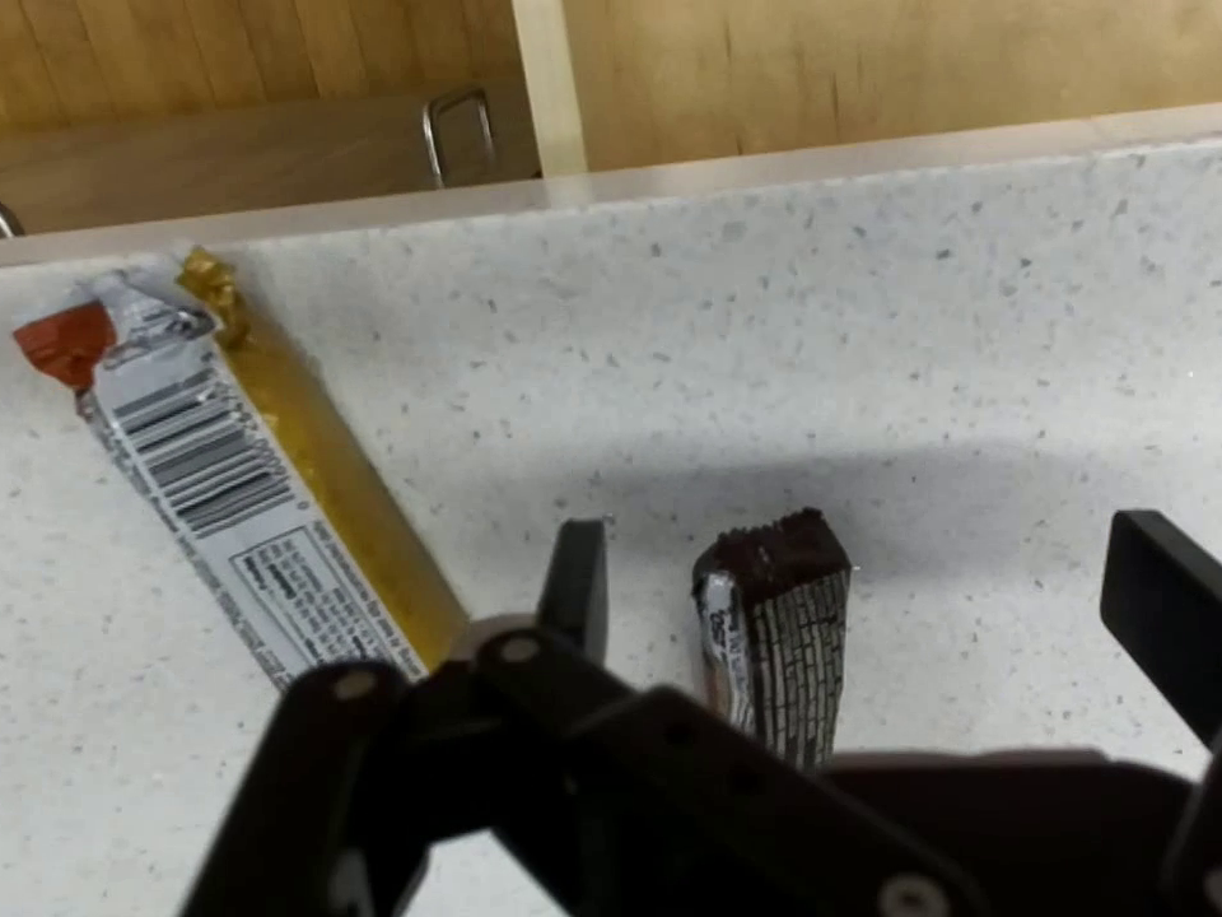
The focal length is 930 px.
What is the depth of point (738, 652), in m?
0.20
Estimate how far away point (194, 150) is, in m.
0.63
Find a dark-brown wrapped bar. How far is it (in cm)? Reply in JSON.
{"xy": [801, 636], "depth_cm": 20.4}
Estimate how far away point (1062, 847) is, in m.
0.08
